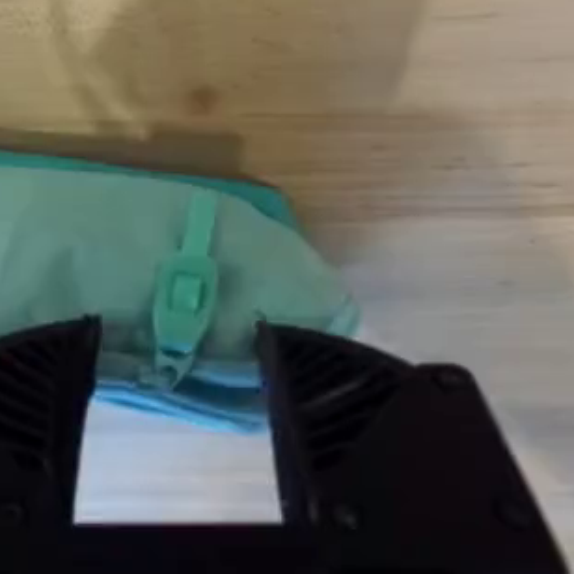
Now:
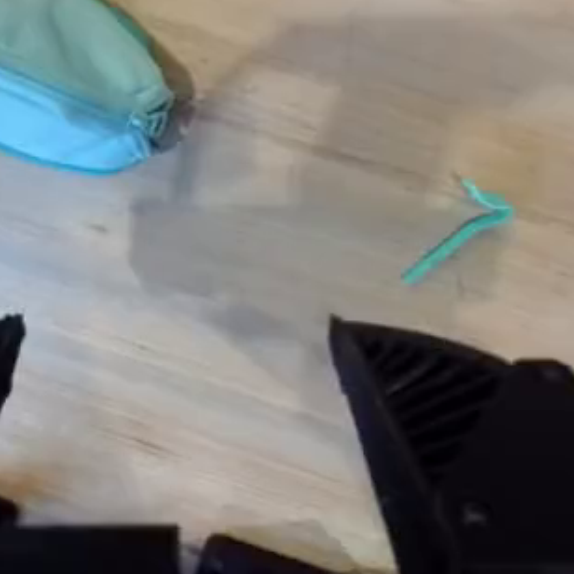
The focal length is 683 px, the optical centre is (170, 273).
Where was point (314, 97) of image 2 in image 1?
[552, 146]
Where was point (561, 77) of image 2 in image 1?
out of view
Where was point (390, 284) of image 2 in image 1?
out of view
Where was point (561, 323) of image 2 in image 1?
out of view
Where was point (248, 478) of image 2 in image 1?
hidden
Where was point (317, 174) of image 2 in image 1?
out of view
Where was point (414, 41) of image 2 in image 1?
out of view
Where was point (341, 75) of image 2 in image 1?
out of view
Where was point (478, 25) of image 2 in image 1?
out of view
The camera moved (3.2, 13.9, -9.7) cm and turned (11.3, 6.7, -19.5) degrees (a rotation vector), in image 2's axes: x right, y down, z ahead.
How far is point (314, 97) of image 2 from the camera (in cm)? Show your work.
Same point in image 1: (552, 146)
Lens distortion: small
Corrected for the turn = (552, 146) rotated by (-11.3, -6.7, 19.5) degrees = (451, 397)
Disparity in y = 397 − 97 = 300 px
Pixels from centre = 397 − 273 = 124 px
Depth = (focal length × move down − pixels from centre × move ahead) / disparity = (683 × 13.9 − 124 × (-9.7)) / 300 = (9493.7 − (-1202.8)) / 300 = 10696.5 / 300 = 35.7 cm
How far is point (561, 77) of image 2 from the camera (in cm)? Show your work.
Same point in image 1: out of view, so can't triangulate
Depth by eye ≈ 33.7 cm
